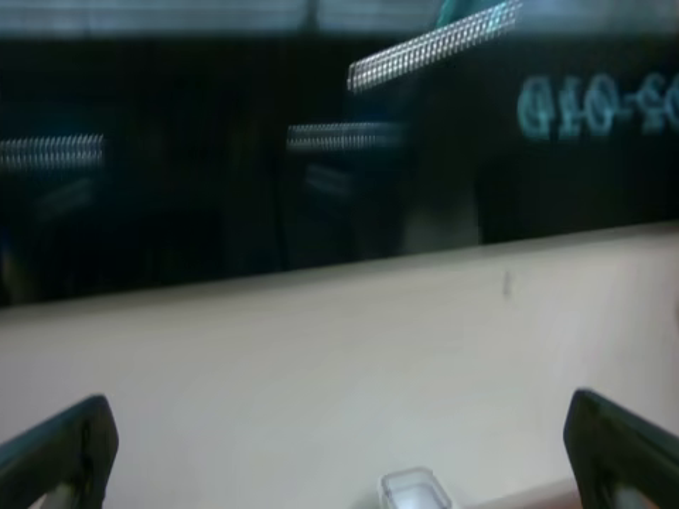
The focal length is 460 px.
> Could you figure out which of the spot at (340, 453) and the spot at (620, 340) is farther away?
spot at (620, 340)
